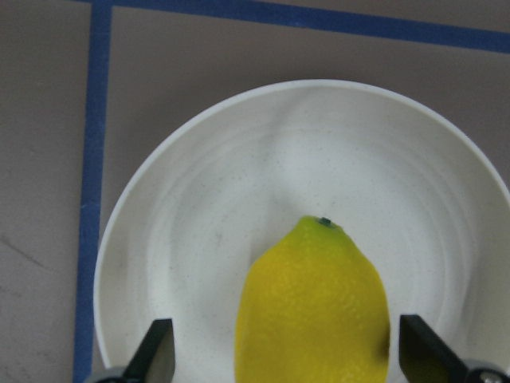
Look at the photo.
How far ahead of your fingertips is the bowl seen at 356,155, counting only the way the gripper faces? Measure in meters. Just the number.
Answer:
0.030
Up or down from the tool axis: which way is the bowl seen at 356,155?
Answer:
up
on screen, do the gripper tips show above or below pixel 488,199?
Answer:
below
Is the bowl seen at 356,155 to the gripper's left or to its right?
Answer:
right
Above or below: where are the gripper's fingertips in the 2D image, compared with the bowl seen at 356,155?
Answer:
below
